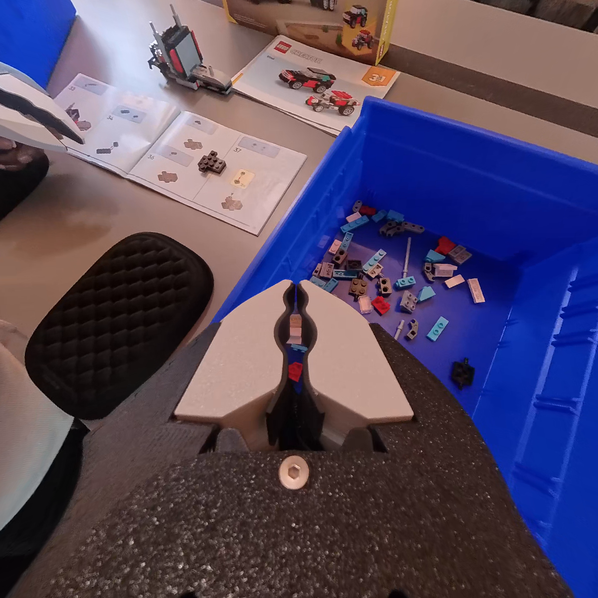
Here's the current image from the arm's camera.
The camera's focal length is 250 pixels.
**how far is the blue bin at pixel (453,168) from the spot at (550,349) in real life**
15.5 centimetres

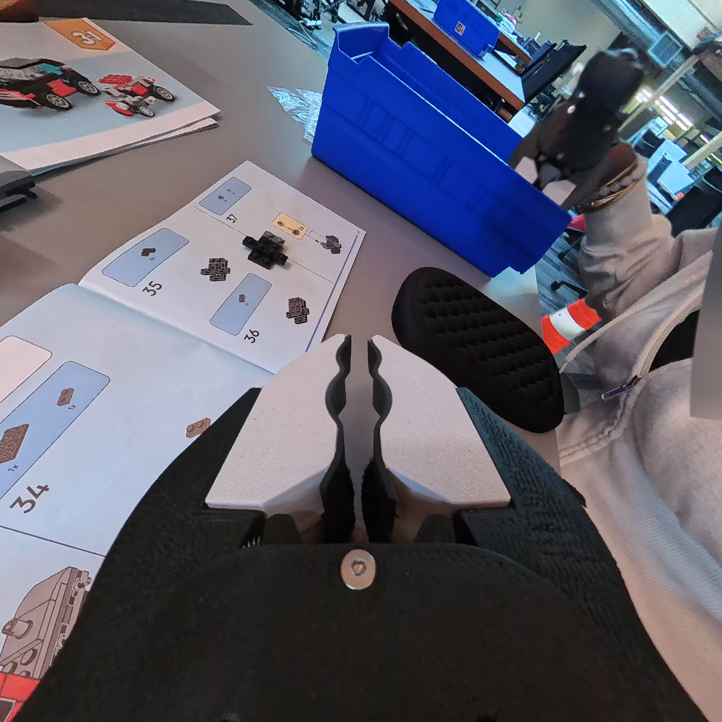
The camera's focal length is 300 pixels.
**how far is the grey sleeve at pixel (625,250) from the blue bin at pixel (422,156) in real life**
29.2 centimetres

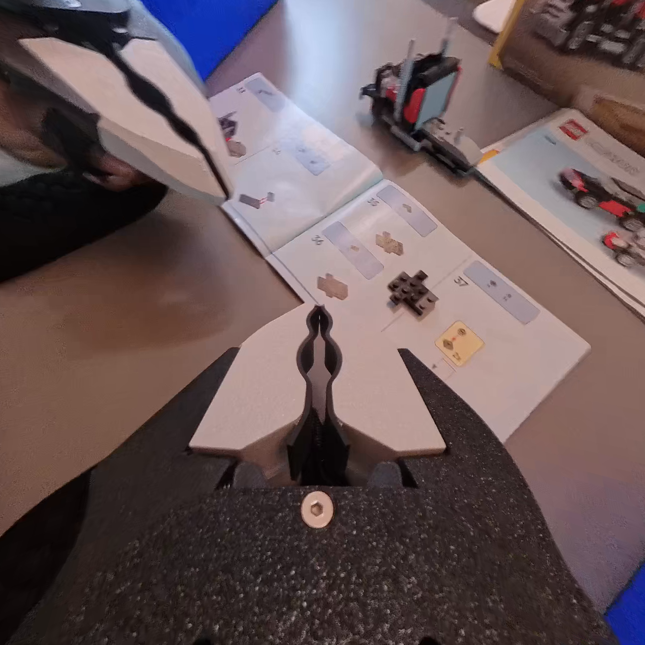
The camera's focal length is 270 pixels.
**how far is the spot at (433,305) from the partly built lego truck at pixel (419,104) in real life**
15.9 centimetres

